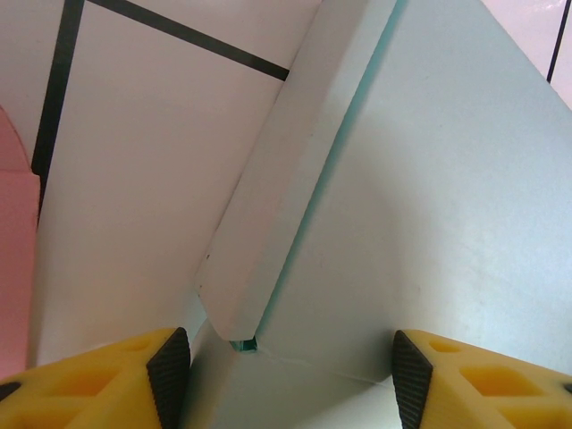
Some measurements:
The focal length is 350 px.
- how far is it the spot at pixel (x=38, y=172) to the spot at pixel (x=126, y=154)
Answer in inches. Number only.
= 0.8
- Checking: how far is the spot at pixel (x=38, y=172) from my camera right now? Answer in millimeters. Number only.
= 87
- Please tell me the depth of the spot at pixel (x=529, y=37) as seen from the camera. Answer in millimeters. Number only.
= 165
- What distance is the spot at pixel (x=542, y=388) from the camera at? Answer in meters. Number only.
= 0.062
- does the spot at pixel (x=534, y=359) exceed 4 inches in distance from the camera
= Yep.
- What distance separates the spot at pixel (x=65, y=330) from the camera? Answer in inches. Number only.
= 3.7
